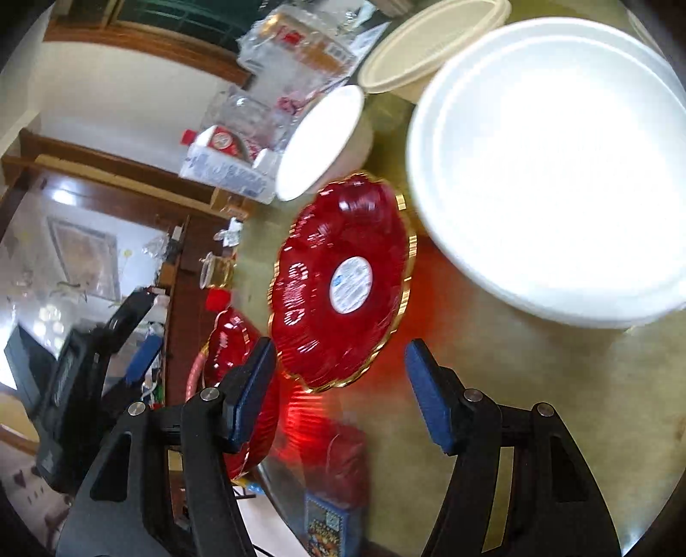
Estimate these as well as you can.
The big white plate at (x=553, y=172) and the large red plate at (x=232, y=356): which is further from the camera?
large red plate
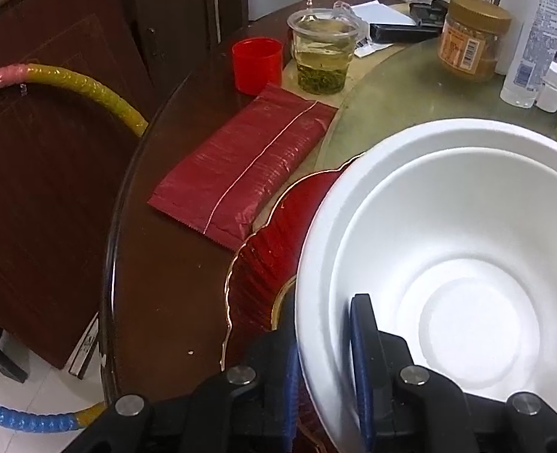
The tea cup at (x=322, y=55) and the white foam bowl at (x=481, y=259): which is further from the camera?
tea cup
